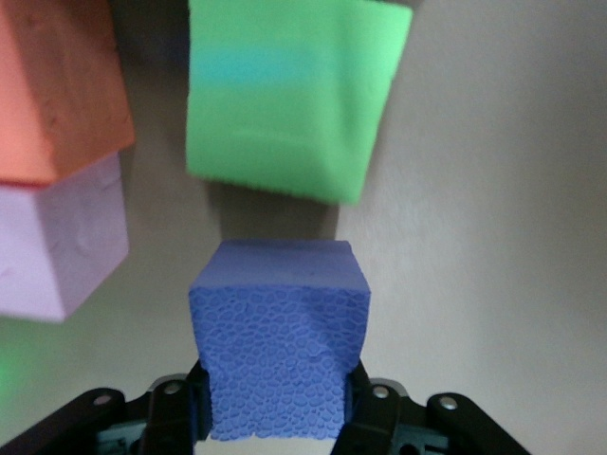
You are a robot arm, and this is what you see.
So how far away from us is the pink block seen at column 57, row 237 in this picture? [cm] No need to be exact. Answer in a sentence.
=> The camera depth at the pink block seen at column 57, row 237 is 15 cm.
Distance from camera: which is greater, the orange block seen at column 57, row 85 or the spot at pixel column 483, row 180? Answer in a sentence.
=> Out of the orange block seen at column 57, row 85 and the spot at pixel column 483, row 180, the one further from the camera is the spot at pixel column 483, row 180.
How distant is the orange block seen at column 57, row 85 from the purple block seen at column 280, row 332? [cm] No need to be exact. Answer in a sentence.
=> A straight line from the purple block seen at column 280, row 332 to the orange block seen at column 57, row 85 would be 11 cm long.
